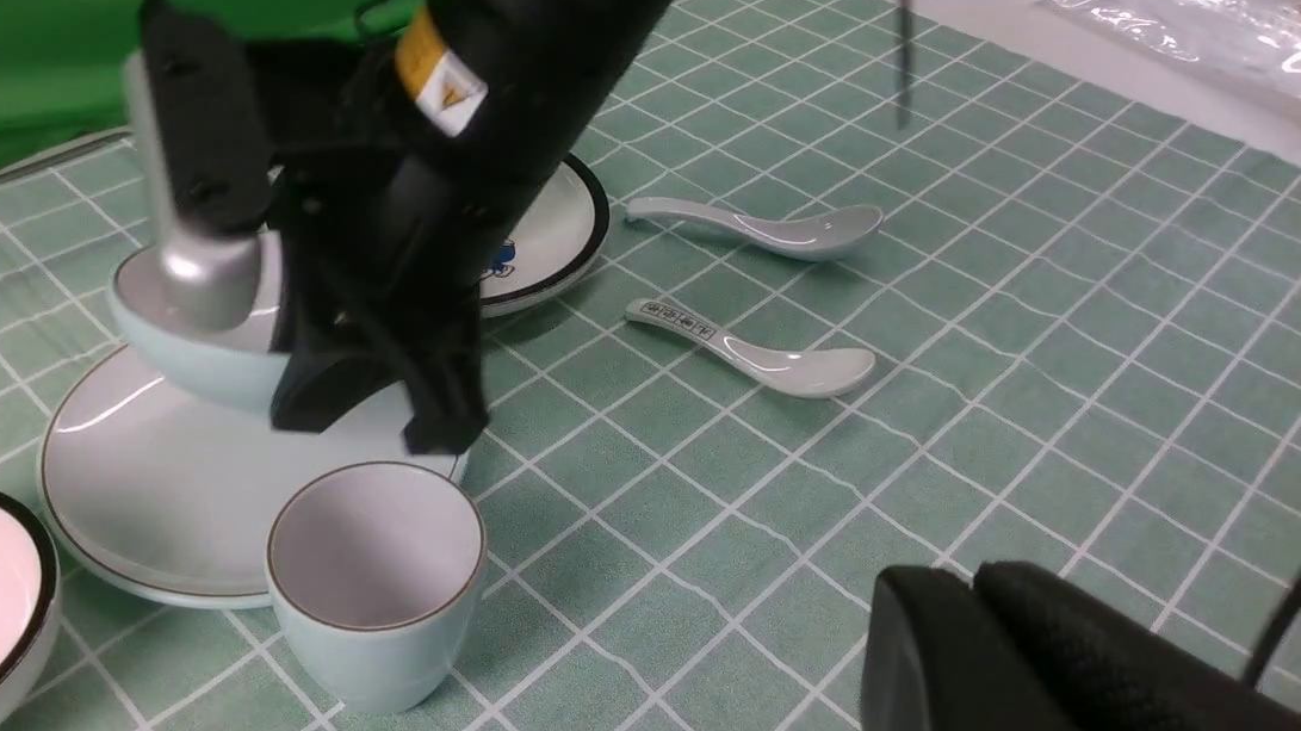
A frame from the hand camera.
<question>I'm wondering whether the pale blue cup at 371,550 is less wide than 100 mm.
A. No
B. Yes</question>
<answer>B. Yes</answer>
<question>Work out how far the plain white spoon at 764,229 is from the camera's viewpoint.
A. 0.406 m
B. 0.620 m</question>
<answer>B. 0.620 m</answer>
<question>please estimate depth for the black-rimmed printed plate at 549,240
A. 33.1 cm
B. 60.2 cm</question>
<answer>B. 60.2 cm</answer>
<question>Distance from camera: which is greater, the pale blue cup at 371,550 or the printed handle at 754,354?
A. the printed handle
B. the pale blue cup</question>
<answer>A. the printed handle</answer>
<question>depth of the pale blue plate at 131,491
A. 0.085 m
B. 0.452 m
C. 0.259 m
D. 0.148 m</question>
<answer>B. 0.452 m</answer>
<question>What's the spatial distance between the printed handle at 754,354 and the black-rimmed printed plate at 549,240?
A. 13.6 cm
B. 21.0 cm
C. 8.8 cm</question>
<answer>A. 13.6 cm</answer>
